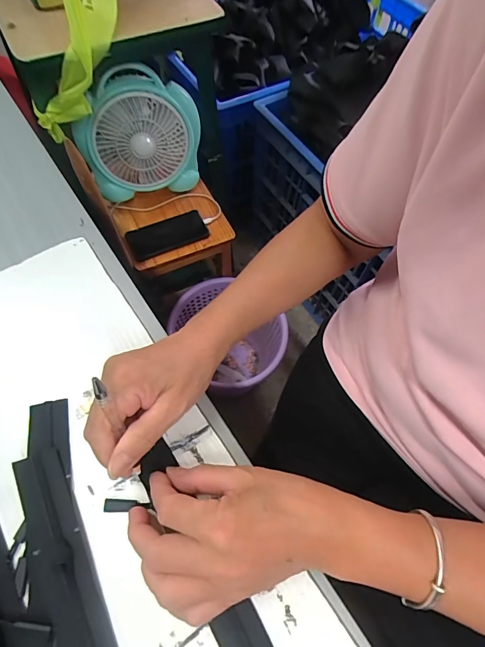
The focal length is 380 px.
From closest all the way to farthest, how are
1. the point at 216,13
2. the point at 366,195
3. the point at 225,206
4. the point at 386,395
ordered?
the point at 366,195, the point at 386,395, the point at 216,13, the point at 225,206

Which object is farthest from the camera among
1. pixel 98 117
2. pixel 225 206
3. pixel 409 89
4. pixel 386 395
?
pixel 225 206

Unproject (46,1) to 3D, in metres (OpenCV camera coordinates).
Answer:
(-0.313, -0.513, 0.606)

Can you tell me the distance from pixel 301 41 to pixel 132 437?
1.39m

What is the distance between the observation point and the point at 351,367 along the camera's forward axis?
421 millimetres

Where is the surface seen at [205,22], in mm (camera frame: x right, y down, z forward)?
(-61, -495, 626)

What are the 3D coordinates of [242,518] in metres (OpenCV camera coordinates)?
(0.000, 0.119, 0.233)

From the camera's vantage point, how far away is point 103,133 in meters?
0.71

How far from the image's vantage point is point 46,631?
0.25 m

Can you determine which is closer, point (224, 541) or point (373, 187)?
point (224, 541)

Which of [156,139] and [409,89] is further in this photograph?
[156,139]

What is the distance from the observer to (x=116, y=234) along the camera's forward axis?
70.1 cm

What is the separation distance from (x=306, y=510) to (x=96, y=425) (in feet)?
0.49

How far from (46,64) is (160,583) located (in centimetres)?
67.9

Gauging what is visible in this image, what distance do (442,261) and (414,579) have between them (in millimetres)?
207

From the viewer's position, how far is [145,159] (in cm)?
77.2

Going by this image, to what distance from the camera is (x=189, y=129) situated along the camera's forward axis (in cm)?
77.8

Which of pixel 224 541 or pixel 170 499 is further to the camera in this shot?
pixel 170 499

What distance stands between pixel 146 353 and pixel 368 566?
0.699ft

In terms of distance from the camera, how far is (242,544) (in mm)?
230

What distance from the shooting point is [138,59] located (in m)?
0.64

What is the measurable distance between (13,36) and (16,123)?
0.24 m

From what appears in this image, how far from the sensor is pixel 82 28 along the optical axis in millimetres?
555
